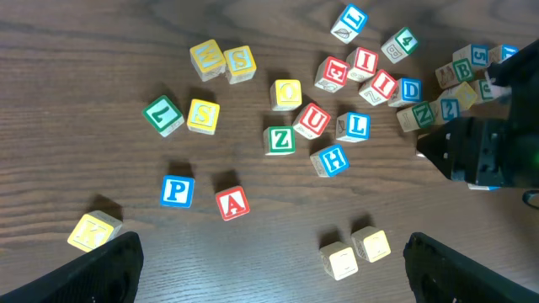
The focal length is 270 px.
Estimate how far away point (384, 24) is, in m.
0.39
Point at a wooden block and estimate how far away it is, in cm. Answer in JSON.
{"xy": [208, 61], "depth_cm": 29.8}
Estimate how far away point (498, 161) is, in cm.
25.9
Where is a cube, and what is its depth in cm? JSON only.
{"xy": [162, 114], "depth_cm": 28.3}
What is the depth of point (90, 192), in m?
0.29
